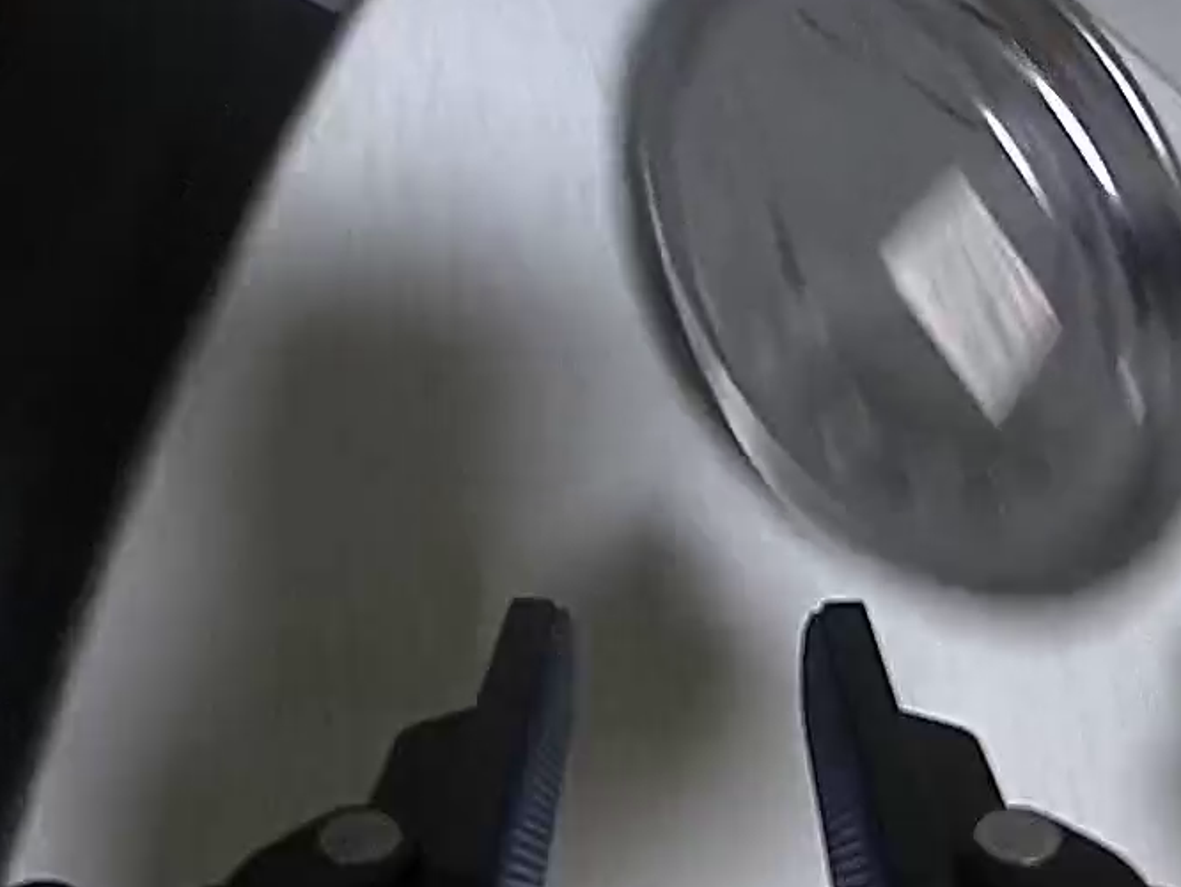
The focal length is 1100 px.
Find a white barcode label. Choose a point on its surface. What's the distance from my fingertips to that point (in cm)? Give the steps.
Where the fingertips would meet: at (692, 630), depth ≈ 13.1 cm
White barcode label: at (954, 266), depth ≈ 25.0 cm
Ahead = object depth − fingertip depth = 25.0 − 13.1 = 11.9 cm
Right of the fingertips ≈ 6.1 cm
Down from the fingertips ≈ -5.3 cm
Total distance = √(ahead² + right² + down²) = √(11.9² + 6.1² + (-5.3)²) = 14.4 cm
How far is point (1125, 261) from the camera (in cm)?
27.2
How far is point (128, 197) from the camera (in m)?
0.16
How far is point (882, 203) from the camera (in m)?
0.24
